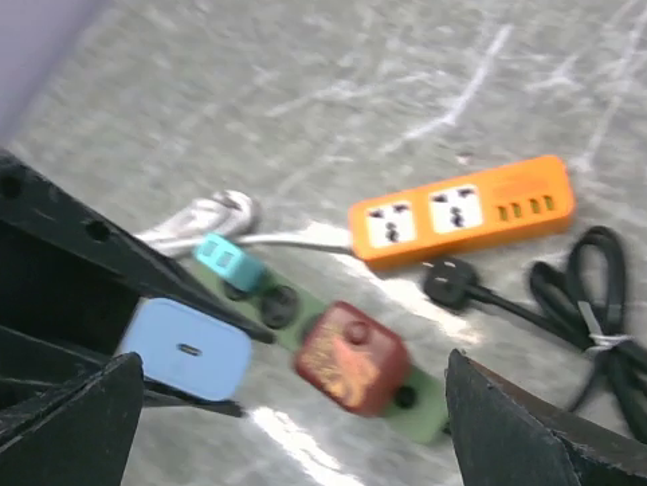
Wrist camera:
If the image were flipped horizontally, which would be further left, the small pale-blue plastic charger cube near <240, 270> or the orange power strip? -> The orange power strip
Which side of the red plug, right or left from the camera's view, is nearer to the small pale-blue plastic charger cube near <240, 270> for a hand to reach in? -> Left
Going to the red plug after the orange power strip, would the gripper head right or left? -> Left
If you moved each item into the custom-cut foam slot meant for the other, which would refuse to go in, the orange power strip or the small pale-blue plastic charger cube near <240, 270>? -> The orange power strip
